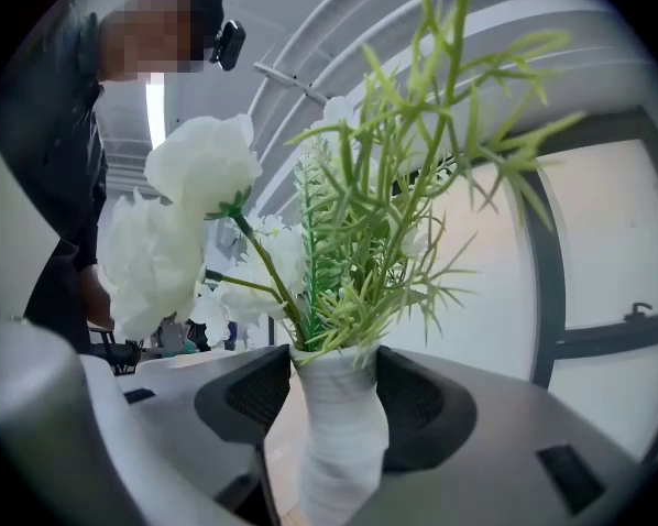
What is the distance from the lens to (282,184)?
4.090 feet

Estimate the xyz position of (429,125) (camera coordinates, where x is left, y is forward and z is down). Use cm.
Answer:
(-39.5, 49.2, -55.1)

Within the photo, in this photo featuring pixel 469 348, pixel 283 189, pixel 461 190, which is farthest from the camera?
pixel 283 189

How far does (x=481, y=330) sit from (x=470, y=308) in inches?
4.24

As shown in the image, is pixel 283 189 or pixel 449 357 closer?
pixel 449 357

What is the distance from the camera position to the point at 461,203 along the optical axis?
63.8cm

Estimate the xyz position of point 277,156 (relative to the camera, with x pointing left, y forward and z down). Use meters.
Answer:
(0.324, 0.930, -0.668)

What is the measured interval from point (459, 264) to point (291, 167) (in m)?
1.173

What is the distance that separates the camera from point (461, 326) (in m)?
0.588

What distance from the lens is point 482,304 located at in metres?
0.534

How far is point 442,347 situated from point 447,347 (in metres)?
0.022

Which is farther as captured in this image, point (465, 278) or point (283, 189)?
point (283, 189)

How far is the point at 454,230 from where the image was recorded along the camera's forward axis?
25.95 inches

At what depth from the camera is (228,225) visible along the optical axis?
1945 mm

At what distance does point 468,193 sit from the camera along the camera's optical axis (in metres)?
0.611

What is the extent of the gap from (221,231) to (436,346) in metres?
2.639

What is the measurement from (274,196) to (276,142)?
619mm

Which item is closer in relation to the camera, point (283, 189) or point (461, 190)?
point (461, 190)

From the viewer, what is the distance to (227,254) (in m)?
2.751

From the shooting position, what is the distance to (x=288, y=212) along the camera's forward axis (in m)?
1.350

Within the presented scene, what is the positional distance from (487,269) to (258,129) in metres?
1.289

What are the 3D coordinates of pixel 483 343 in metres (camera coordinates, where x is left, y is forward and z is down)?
(-0.650, 0.499, 0.339)

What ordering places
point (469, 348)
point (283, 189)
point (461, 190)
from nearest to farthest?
1. point (469, 348)
2. point (461, 190)
3. point (283, 189)
